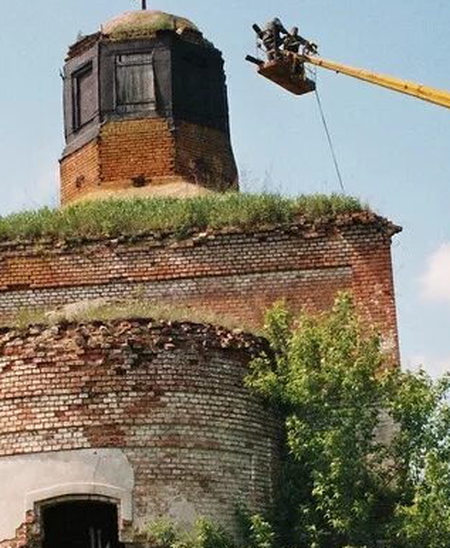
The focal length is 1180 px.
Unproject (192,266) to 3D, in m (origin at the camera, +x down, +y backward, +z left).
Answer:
(-0.11, -16.27, 0.45)

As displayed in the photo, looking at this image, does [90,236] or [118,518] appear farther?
[90,236]

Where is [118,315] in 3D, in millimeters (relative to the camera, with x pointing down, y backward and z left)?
(444, -12534, 1129)

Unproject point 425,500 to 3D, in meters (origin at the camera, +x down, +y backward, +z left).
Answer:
(2.23, -11.60, -1.97)

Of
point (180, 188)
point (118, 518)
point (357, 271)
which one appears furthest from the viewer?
point (180, 188)

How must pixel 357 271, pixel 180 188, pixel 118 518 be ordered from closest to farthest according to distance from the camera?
pixel 118 518 < pixel 357 271 < pixel 180 188

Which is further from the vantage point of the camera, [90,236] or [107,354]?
[90,236]

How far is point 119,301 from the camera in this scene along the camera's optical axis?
52.6 ft

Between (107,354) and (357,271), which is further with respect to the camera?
(357,271)

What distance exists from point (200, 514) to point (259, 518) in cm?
59

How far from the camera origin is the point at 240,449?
12.2 meters

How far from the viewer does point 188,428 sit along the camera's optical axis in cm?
1188

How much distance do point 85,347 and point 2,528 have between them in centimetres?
198

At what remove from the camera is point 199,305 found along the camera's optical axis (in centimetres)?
1607

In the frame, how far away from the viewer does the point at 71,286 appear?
16405 millimetres

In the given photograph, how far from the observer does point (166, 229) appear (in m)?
16.5

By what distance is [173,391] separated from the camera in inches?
470

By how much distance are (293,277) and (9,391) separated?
5.30 m

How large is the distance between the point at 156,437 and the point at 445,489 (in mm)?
2971

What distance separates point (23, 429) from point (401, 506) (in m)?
3.87

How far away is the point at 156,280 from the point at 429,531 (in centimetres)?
610

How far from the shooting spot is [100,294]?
16311 mm

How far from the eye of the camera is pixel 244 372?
12.5 meters
